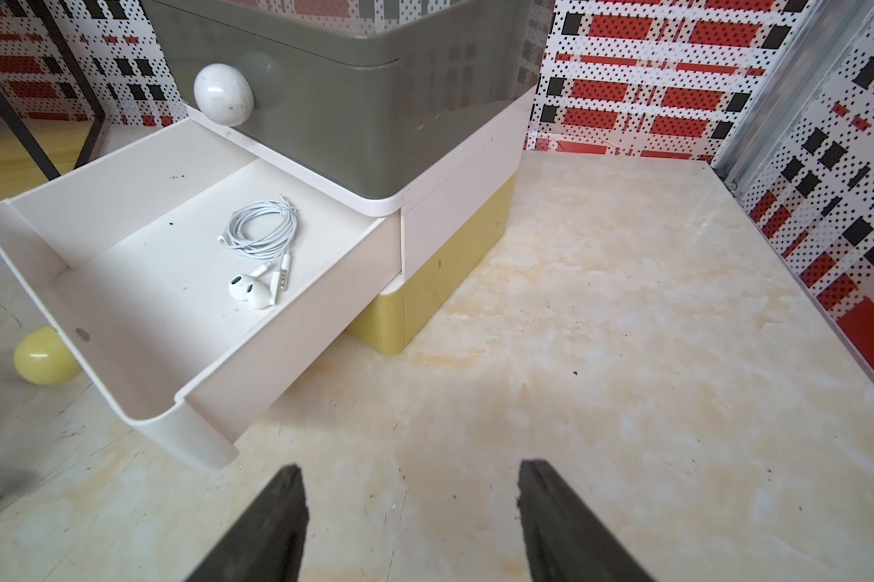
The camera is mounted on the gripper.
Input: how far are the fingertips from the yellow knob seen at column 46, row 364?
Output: 0.203 m.
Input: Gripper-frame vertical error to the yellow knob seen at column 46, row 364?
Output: Down 0.028 m.
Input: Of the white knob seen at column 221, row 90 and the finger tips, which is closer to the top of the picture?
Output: The white knob seen at column 221, row 90.
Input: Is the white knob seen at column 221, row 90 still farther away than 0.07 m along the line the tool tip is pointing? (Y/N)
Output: Y.
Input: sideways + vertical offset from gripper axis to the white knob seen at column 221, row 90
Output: Left 0.100 m / up 0.086 m.
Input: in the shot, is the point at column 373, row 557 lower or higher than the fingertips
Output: Lower.
